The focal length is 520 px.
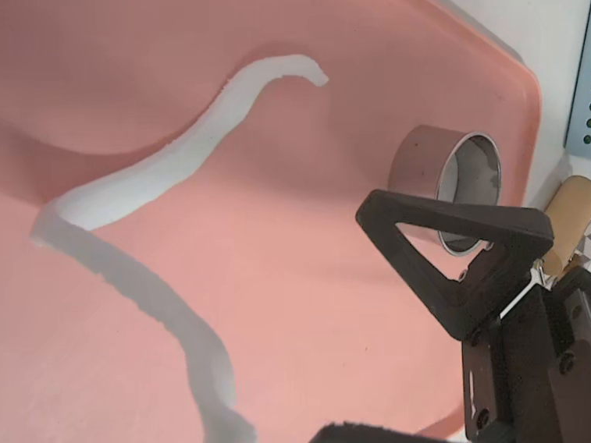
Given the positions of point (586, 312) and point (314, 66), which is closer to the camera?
point (586, 312)

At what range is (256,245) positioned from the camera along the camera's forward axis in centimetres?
26.8

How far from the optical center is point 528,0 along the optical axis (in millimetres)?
403

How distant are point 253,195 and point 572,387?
160 millimetres

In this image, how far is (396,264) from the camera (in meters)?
0.231

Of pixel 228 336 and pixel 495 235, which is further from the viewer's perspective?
pixel 228 336

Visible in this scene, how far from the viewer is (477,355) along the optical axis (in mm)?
219

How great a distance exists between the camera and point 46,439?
0.751 ft

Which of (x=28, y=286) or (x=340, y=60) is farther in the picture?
(x=340, y=60)

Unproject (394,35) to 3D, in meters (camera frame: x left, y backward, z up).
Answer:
(-0.059, -0.301, 0.103)

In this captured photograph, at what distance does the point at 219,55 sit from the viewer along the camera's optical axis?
231mm

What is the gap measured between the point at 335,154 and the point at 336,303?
8.5cm

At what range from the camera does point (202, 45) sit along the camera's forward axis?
22.5 centimetres

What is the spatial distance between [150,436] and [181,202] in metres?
0.096

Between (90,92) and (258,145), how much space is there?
0.074m

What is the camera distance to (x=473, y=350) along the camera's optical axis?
0.731 feet

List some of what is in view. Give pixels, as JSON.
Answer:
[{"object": "steel ring cutter", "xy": [450, 178]}]

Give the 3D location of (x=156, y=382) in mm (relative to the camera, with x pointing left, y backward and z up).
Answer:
(54, -252, -63)
